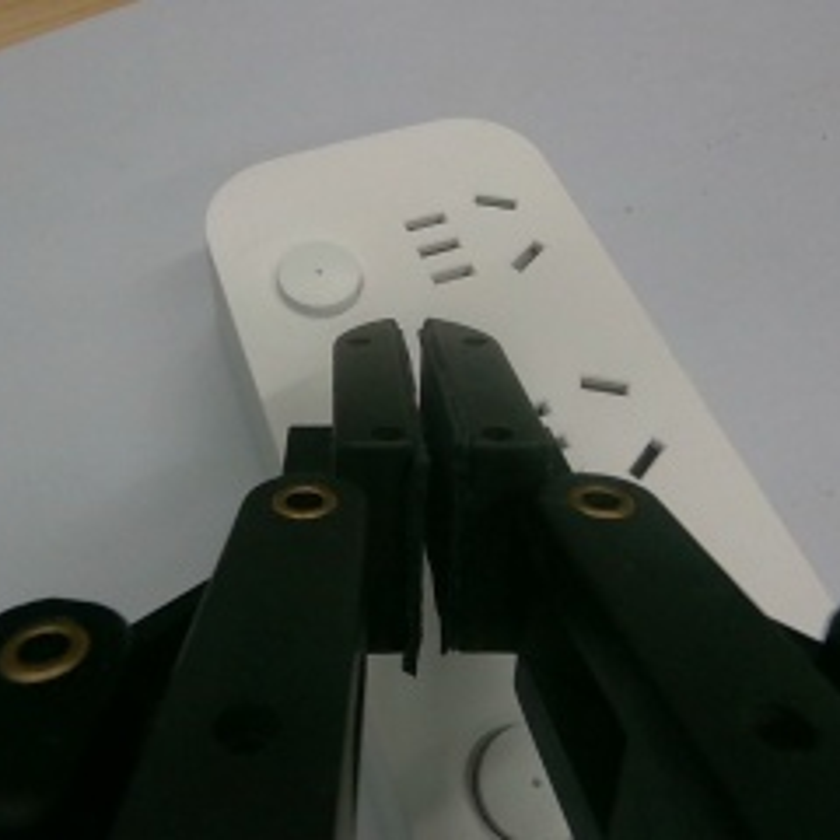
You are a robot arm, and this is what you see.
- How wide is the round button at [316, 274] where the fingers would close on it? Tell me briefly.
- 1.4cm wide.
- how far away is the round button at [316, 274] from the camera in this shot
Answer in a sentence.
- It's 13.0cm away.
